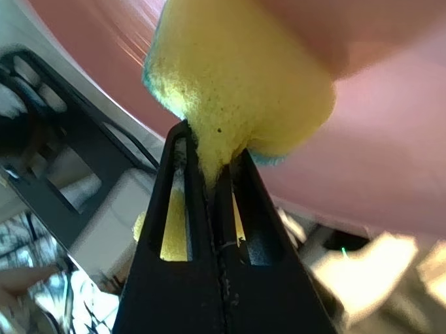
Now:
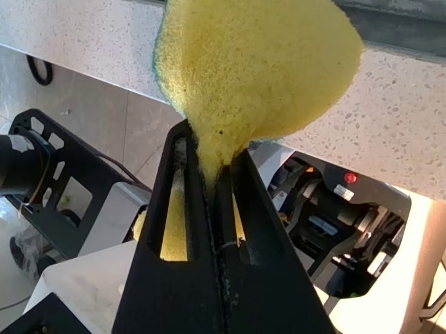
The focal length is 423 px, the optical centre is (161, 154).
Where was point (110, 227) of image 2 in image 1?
[119, 224]
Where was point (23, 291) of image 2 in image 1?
[1, 199]
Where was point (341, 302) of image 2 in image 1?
[332, 256]
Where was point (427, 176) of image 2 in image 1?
out of view
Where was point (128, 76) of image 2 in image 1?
hidden
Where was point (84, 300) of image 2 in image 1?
out of view
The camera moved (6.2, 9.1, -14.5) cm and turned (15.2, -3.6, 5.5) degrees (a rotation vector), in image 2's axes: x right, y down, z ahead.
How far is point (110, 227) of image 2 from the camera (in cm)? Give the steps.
Same point in image 1: (119, 224)
Lens distortion: small
Without the rotation = (119, 224) rotated by (-15.2, 3.6, -5.5) degrees = (157, 350)
Shift in y = 350 − 227 = 123 px
Pixels from centre = 350 − 154 = 196 px
Depth = (focal length × move down − pixels from centre × move ahead) / shift = (423 × 9.1 − 196 × (-14.5)) / 123 = (3849.3 − (-2842)) / 123 = 6691.3 / 123 = 54.4 cm
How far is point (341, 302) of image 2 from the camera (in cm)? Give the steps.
Same point in image 1: (332, 256)
Lens distortion: small
Without the rotation = (332, 256) rotated by (-15.2, 3.6, -5.5) degrees = (400, 370)
Shift in y = 370 − 302 = 68 px
Pixels from centre = 370 − 154 = 216 px
Depth = (focal length × move down − pixels from centre × move ahead) / shift = (423 × 9.1 − 216 × (-14.5)) / 68 = (3849.3 − (-3132)) / 68 = 6981.3 / 68 = 102.7 cm
